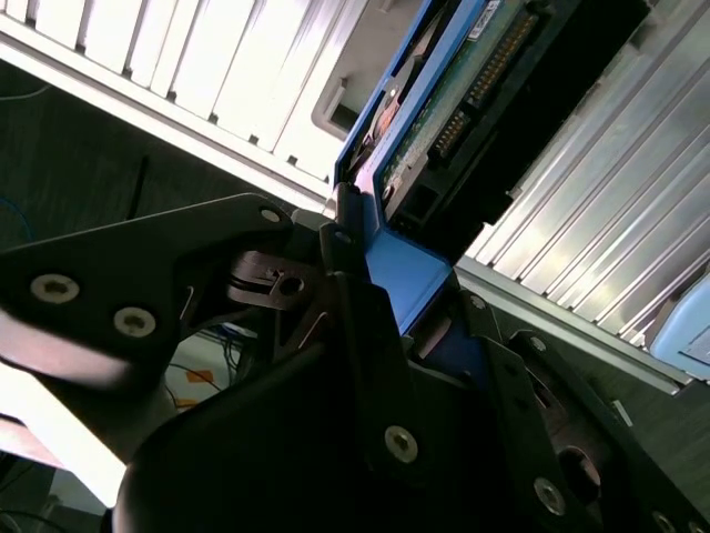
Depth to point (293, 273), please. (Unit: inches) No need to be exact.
About 4 inches
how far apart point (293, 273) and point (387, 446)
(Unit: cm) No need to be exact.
About 5 centimeters
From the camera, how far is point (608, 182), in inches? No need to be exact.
About 17 inches
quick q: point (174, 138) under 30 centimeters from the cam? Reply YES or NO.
NO
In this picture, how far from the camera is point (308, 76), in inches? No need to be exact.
About 15 inches
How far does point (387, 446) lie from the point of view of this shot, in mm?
About 65 millimeters
